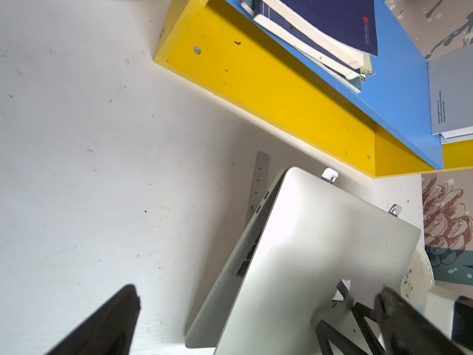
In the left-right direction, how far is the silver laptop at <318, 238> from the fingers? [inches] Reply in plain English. Lining my fingers up with the silver laptop at <318, 238> takes a sideways move of 2.4 inches right.
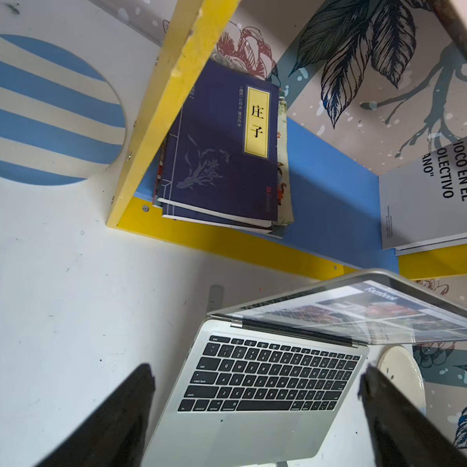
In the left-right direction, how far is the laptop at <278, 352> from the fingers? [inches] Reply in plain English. Lining my fingers up with the laptop at <278, 352> takes a sideways move of 1.0 inches right.
